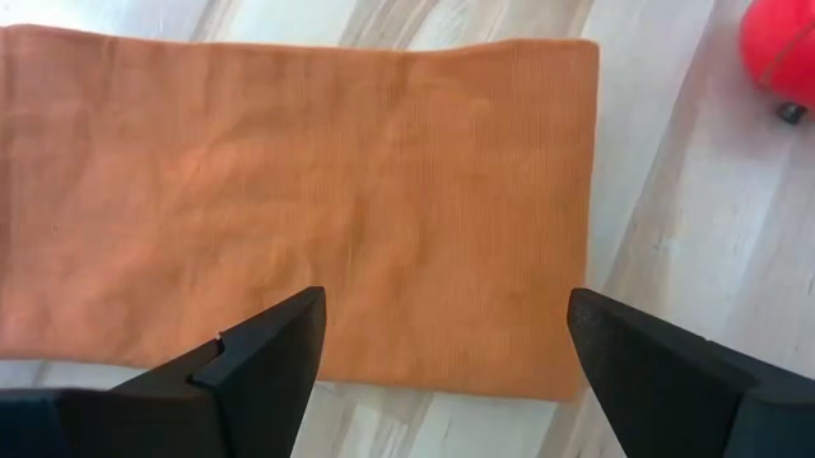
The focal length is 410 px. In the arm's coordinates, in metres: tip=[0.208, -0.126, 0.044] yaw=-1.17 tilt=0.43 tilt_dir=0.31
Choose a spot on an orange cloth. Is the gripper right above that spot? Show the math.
Orange cloth: pixel (231, 173)
Going straight down, the gripper lands at: (435, 295)
Error right in the image: about -0.075 m
Error up in the image: about 0.045 m
Image right, in the arm's axes = (cos(yaw), sin(yaw)) = (cos(-1.17), sin(-1.17)) = (0.390, -0.921)
Image up, in the arm's axes = (-sin(yaw), cos(yaw)) = (0.921, 0.390)
Move = error right * image right + error up * image up = -0.075 * (0.390, -0.921) + 0.045 * (0.921, 0.390) = (0.012, 0.087) m
Goal = tip + move = (0.208, -0.126) + (0.012, 0.087) = (0.220, -0.039) m
Length of the move = sqrt(0.012^2 + 0.087^2) = 0.088 m
Lined up (within 0.02 m)? 0.088 >= 0.02, so no
